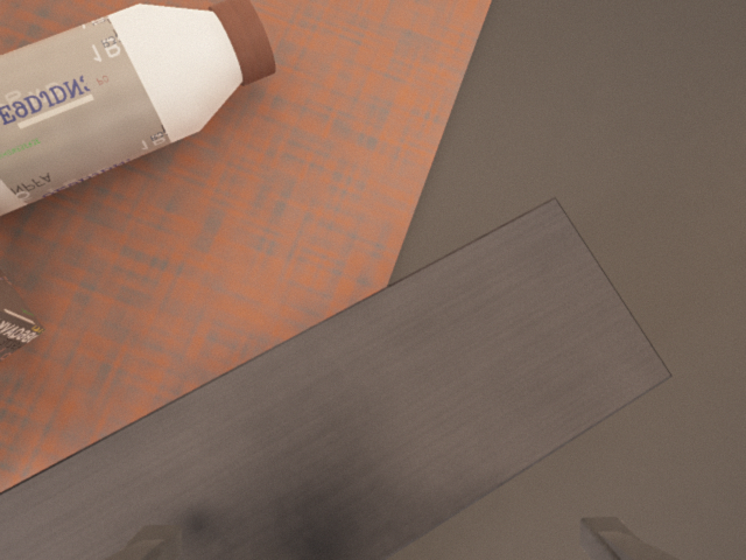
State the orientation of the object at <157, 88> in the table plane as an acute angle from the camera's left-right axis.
About 29°

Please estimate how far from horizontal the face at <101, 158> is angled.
About 85°

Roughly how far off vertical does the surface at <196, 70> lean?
About 41°

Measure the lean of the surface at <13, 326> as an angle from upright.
About 0°

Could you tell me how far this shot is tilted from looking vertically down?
About 16°

